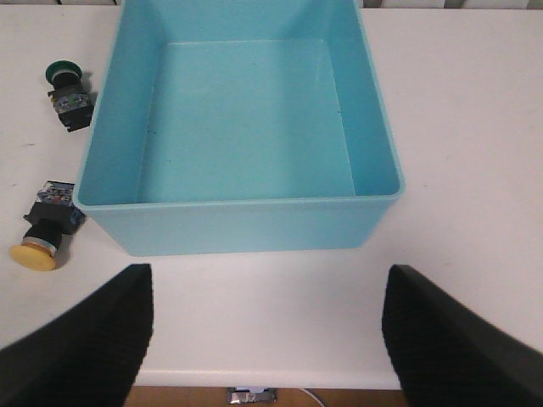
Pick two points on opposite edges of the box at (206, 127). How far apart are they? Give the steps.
Actual span ≈ 23.7 cm
Edges: (92, 127), (388, 127)
Apparent span = 388 − 92 = 296 px
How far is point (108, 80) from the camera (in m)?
0.368
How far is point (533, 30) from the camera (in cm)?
56.9
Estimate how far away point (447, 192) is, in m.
0.431
